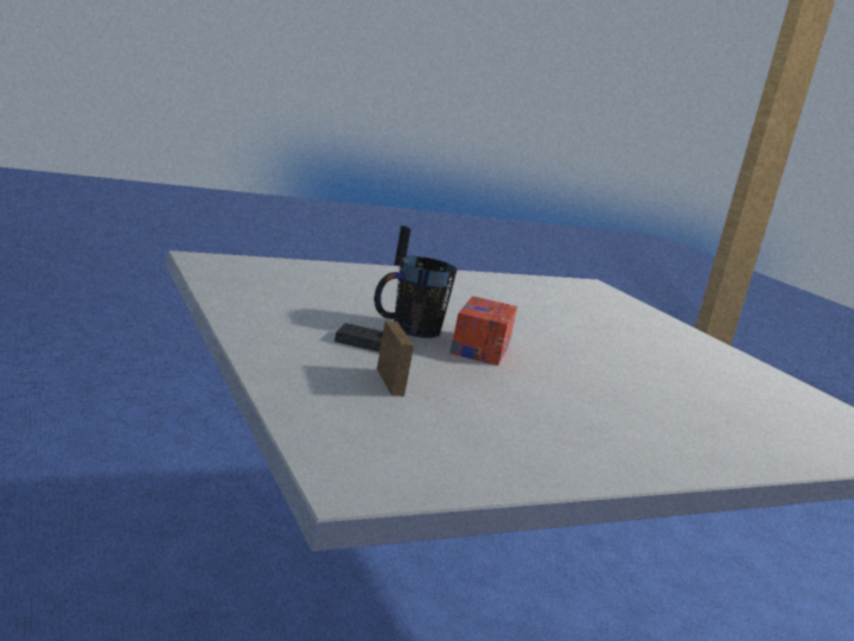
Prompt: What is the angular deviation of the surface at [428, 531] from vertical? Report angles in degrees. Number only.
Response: 0

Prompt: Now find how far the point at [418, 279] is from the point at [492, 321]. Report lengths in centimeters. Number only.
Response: 12

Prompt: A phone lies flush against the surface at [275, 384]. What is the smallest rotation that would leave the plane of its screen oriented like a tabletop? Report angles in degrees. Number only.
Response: 0

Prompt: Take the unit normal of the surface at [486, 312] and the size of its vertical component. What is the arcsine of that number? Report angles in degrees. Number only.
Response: 89

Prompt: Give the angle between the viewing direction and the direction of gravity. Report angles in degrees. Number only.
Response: 73

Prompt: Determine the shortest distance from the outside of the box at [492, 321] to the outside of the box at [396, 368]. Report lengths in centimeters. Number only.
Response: 13

